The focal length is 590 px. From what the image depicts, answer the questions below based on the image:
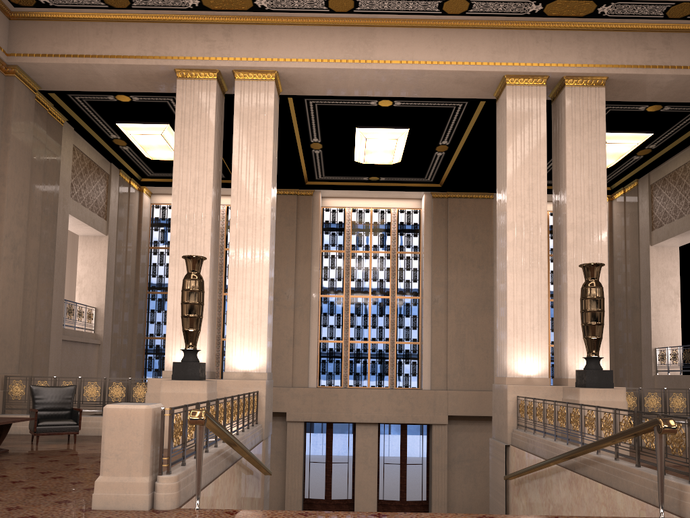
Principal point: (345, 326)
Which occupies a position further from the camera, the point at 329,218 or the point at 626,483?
the point at 329,218

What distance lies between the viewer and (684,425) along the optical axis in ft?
44.1

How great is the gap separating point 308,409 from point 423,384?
3.32m

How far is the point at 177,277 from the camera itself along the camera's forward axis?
33.2ft

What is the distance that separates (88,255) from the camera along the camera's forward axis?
15.0 metres

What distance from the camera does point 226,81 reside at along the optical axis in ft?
35.5

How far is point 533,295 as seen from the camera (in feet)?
33.2

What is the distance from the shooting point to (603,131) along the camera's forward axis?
10.3m

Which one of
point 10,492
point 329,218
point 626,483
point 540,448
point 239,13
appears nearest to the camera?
point 10,492

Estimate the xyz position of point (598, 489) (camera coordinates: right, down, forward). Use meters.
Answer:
(2.67, 1.71, 6.25)

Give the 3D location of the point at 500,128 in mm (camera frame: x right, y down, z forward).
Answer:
(2818, -3602, 10772)

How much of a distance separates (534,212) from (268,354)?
520cm

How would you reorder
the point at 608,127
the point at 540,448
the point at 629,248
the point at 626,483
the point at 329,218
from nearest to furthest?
the point at 626,483
the point at 540,448
the point at 608,127
the point at 629,248
the point at 329,218

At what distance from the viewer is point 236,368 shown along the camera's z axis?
32.9ft

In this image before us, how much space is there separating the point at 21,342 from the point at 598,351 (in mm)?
9985

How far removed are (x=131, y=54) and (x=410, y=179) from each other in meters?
8.35

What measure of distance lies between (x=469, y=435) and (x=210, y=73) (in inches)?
454

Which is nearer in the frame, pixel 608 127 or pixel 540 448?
pixel 540 448

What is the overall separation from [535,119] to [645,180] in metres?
6.61

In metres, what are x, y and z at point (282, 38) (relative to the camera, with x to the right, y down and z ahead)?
(-1.08, -5.00, 10.29)

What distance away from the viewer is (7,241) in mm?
10273

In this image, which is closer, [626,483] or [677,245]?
[626,483]

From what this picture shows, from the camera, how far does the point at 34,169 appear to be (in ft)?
37.2
